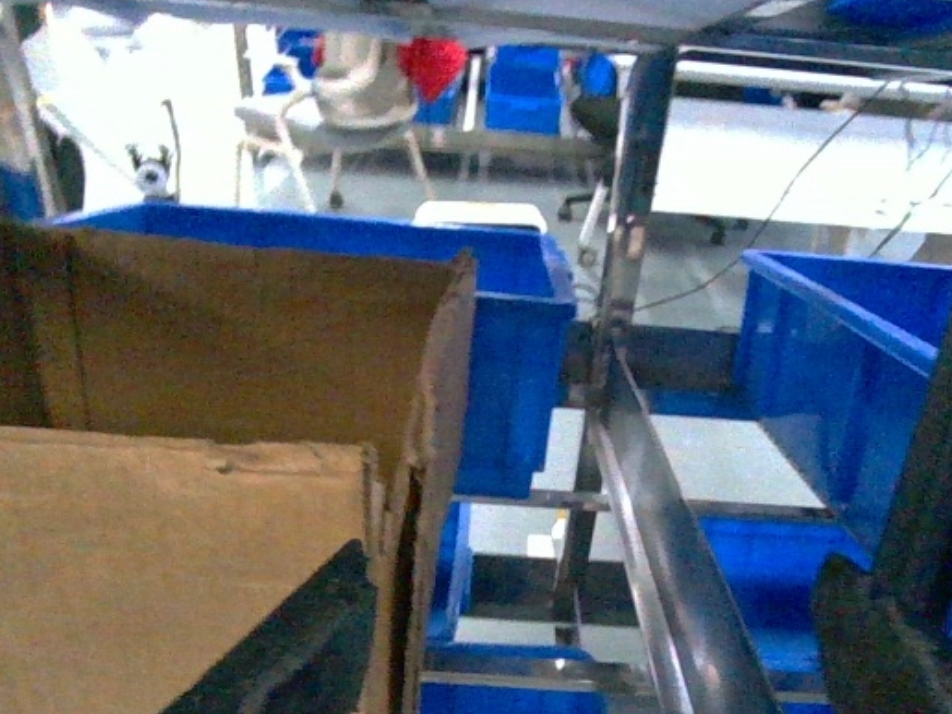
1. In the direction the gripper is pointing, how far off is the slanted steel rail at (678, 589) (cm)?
About 30.5 centimetres along the axis.
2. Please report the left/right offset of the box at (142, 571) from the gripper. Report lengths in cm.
Roughly 12.2 centimetres to the left for the box at (142, 571).
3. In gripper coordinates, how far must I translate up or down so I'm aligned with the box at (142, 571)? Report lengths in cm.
The up/down move of the end effector in its own frame that lines it up with the box at (142, 571) is 8.5 centimetres down.
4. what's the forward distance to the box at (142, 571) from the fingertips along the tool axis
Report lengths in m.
The box at (142, 571): 0.089 metres.
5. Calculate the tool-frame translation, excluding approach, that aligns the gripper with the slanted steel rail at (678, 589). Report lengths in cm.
Aligning the claw with the slanted steel rail at (678, 589) in the gripper's own frame takes 9.8 centimetres to the right and 30.0 centimetres down.
